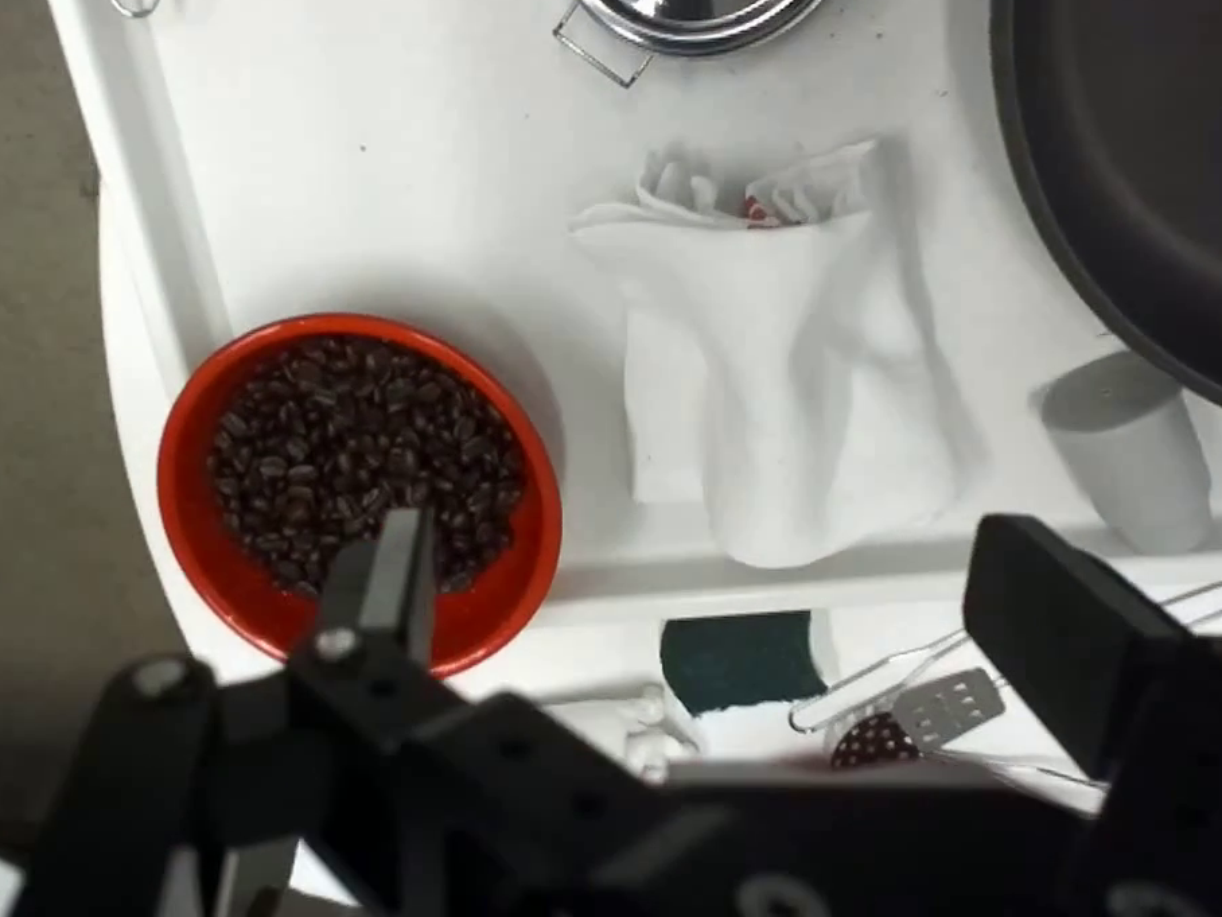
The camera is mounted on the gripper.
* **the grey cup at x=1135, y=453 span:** 7.9 cm
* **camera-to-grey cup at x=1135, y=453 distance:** 35.0 cm
